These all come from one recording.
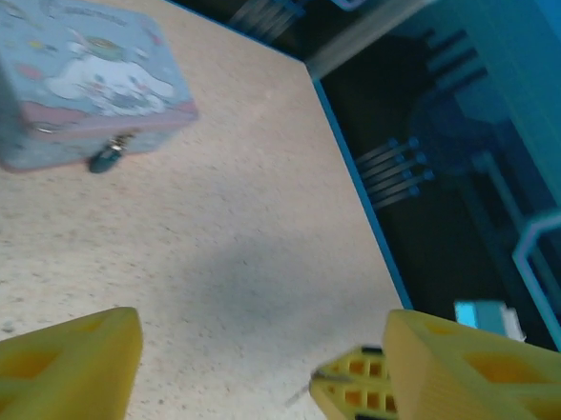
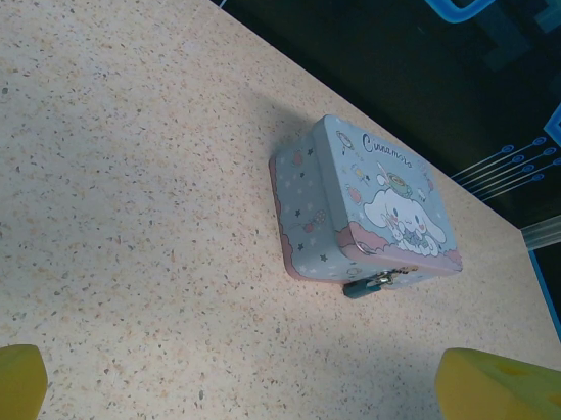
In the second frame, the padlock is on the right.
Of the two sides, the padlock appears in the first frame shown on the left.
